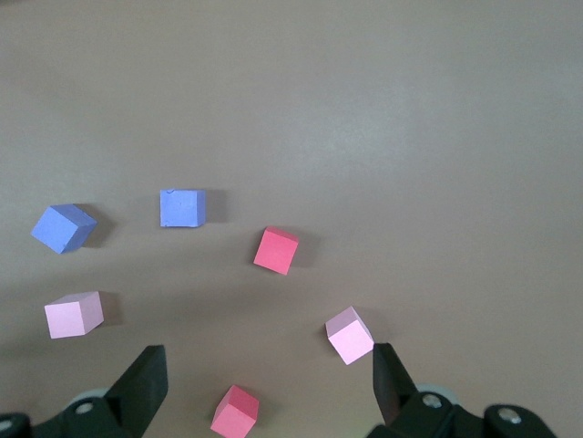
1. Is pulling the bluish-purple block at column 64, row 227 to the right in the photo a way to move it away from the pink cube at column 349, row 335?
no
2. If the camera were level and pointing due south, would the pink block at column 74, row 315 be toward the east or west?
east
3. If I drag the bluish-purple block at column 64, row 227 straight toward the pink cube at column 349, row 335, which way does it move in the image, right or left?
right
4. Sweeping your eyes across from the right edge, would the pink block at column 74, row 315 be seen before or after the midpoint?
after
